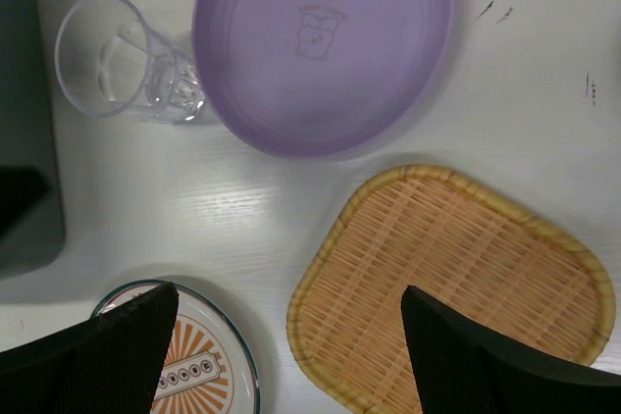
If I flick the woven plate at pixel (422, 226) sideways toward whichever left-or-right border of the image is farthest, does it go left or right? Left
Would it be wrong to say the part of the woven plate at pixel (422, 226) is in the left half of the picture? Yes
